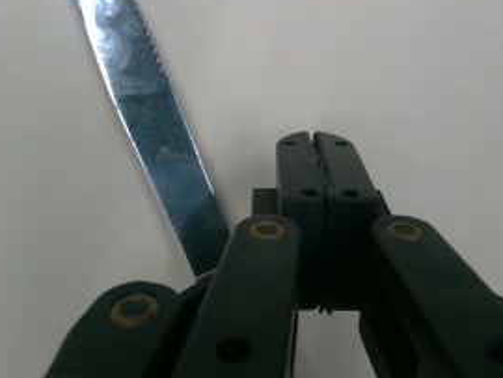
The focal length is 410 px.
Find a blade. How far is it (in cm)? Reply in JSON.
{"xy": [125, 51], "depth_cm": 11.0}
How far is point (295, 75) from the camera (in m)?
0.119
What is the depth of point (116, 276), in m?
0.109
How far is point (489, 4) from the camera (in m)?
0.131
